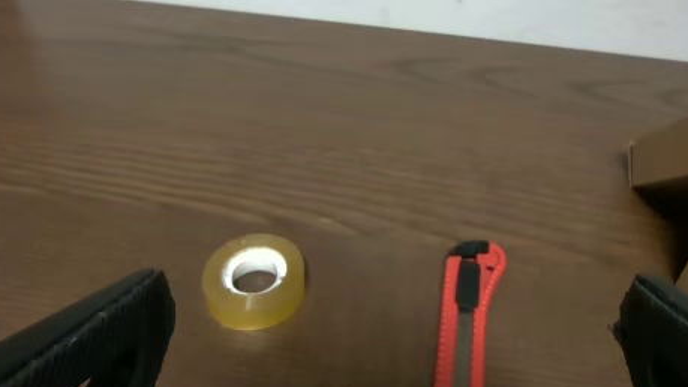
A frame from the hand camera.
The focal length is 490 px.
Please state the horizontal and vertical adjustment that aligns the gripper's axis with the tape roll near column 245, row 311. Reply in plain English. The in-plane displacement from the gripper axis to the tape roll near column 245, row 311 amounts to 7.9 cm to the left and 13.1 cm down.
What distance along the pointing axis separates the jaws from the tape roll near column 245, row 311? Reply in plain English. In the gripper's forward direction, the gap from the tips to the tape roll near column 245, row 311 measures 11.9 cm.
